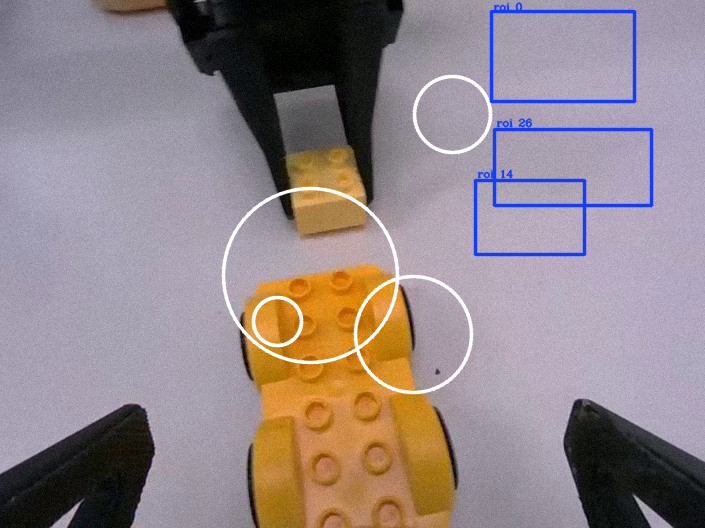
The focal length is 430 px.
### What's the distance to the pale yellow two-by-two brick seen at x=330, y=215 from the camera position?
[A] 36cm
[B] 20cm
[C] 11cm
B

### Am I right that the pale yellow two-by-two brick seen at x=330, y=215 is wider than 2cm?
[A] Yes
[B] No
A

